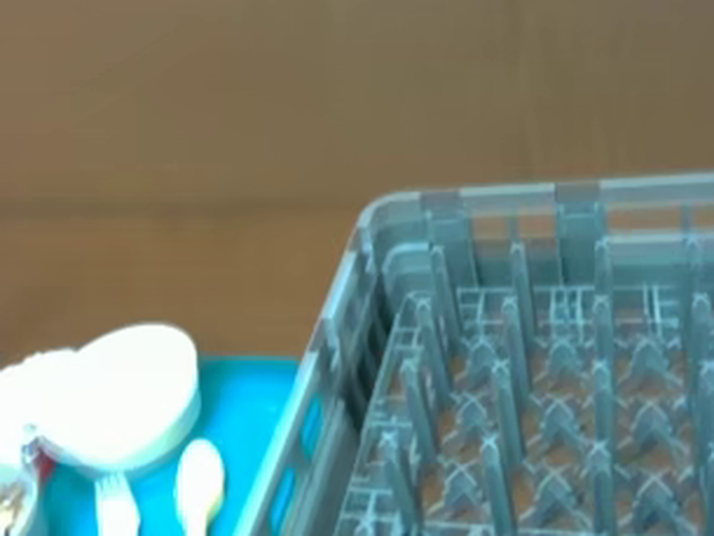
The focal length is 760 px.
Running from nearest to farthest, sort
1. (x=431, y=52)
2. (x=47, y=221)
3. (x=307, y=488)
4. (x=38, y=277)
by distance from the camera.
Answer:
(x=307, y=488) → (x=431, y=52) → (x=38, y=277) → (x=47, y=221)

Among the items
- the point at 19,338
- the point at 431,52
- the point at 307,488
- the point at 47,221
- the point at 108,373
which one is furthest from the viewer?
the point at 47,221

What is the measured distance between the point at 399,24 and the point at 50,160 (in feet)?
1.50

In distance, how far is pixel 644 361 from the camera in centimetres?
48.3

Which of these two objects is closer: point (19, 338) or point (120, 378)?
point (120, 378)

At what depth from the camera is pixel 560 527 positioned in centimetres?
41.7

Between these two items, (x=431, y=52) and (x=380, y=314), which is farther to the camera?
(x=431, y=52)

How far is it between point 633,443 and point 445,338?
0.15 meters

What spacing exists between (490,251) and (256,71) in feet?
0.95

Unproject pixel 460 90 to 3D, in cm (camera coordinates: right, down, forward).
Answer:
(8.7, -15.0, 64.3)

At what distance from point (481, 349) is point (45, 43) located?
0.54 meters

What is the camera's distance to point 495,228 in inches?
21.45

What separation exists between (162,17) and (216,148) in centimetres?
13.5

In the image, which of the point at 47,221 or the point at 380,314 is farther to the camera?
the point at 47,221

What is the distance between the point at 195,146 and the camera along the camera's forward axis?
77.7 centimetres

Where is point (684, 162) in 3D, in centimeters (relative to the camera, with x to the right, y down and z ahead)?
(26.6, -8.5, 61.5)

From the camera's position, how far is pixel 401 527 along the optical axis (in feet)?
1.41

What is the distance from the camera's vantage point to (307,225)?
29.76 inches

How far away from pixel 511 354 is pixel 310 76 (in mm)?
333

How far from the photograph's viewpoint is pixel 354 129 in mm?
701

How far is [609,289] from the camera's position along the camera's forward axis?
0.53 m

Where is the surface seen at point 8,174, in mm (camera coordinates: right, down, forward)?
(-413, -111, 903)

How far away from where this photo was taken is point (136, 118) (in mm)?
780
